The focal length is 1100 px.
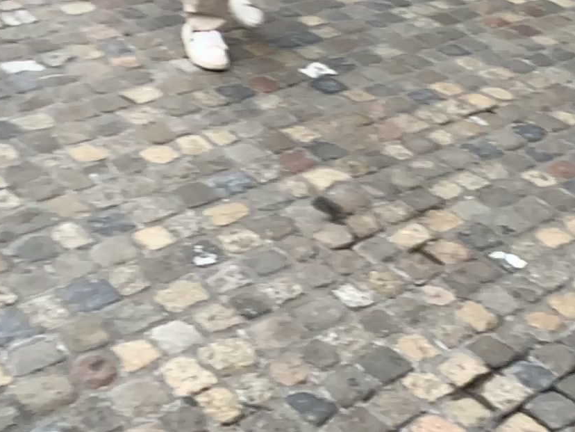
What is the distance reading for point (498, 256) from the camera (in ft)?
8.32

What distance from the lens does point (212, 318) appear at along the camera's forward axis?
225cm

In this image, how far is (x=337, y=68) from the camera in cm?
335

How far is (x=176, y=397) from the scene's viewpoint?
204 cm

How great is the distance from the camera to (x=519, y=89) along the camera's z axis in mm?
3362

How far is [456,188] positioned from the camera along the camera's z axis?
279cm

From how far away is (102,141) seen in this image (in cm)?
283

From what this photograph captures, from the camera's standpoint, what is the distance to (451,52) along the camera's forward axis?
356cm

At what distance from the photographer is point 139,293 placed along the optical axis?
230 cm
